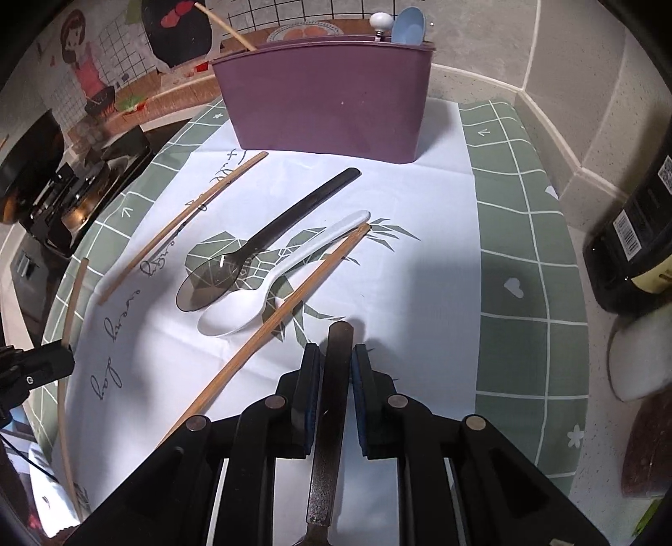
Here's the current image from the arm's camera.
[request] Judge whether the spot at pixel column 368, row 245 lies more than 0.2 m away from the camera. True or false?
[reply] false
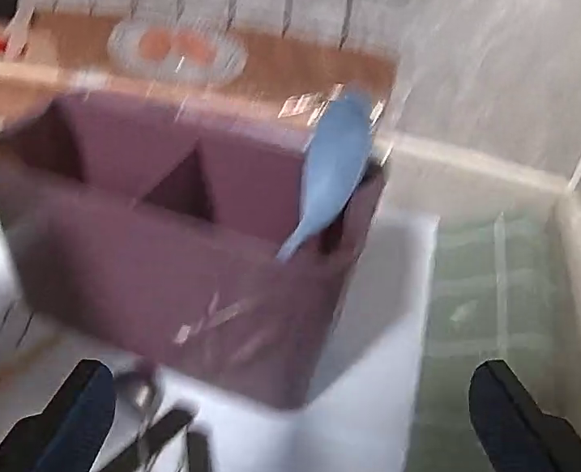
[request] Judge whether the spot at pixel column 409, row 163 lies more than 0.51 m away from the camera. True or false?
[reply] false
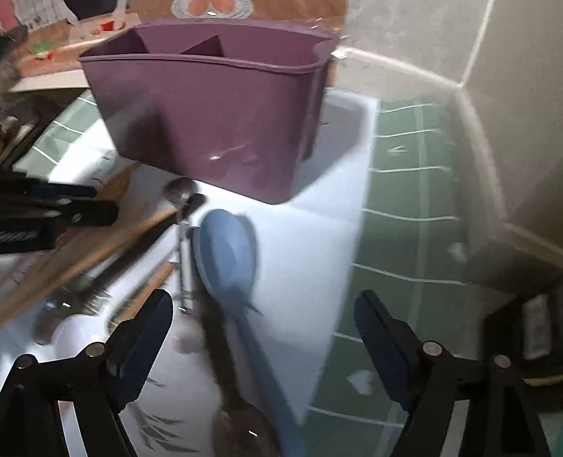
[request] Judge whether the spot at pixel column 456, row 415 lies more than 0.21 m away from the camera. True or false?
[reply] false
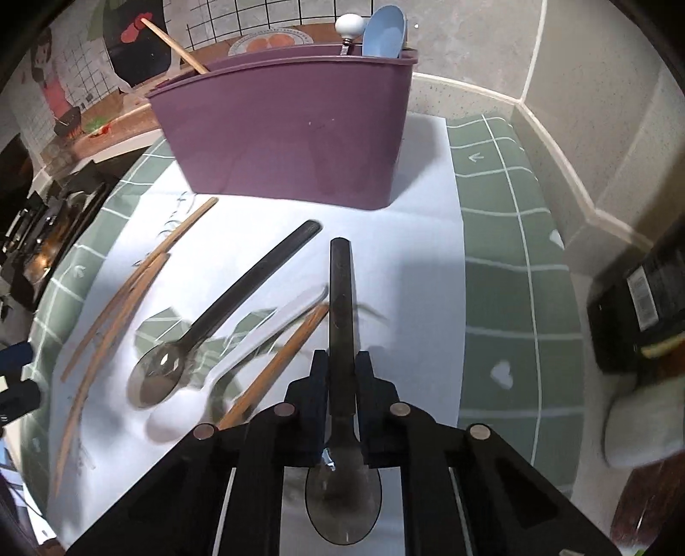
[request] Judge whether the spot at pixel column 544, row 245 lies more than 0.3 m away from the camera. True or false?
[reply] false
